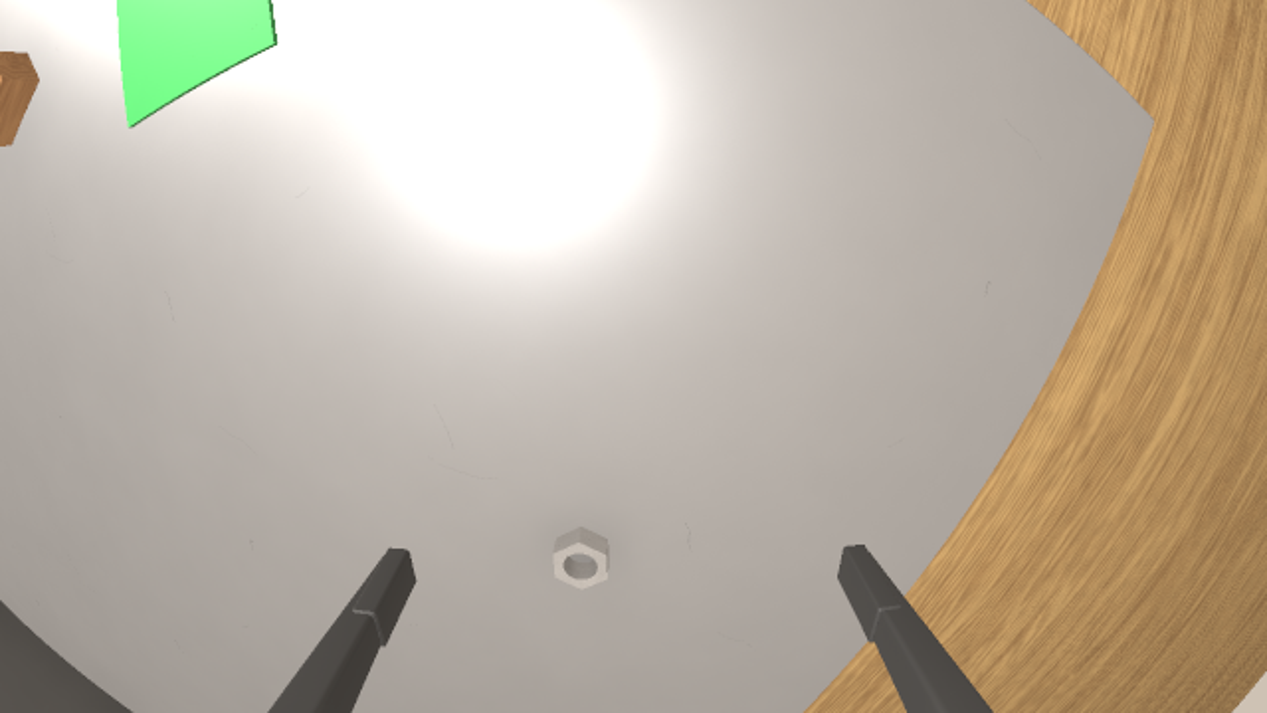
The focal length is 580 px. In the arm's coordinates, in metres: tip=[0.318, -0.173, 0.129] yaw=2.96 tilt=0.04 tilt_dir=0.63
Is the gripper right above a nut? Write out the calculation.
Nut: at (581, 569)
Going straight down, the gripper lands at: (633, 382)
Error right in the picture ≈ -0.026 m
Error up in the picture ≈ -0.097 m
Picture right, in the arm's axes = (cos(yaw), sin(yaw)) = (cos(2.96), sin(2.96)) = (-0.984, 0.181)
Picture up, in the arm's axes = (-sin(yaw), cos(yaw)) = (-0.181, -0.984)
Move = error right × picture right + error up × picture up = -0.026 × (-0.984, 0.181) + (-0.097) × (-0.181, -0.984) = (0.043, 0.091) m
Goal = tip + move = (0.318, -0.173) + (0.043, 0.091) = (0.361, -0.082) m
Distance to move = √(0.043² + 0.091²) = 0.101 m
Lined up (within 0.02 m)? 0.101 ≥ 0.02, so no
